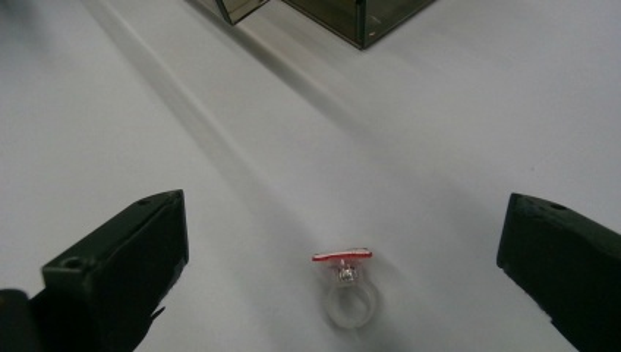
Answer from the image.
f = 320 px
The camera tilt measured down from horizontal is 60°.
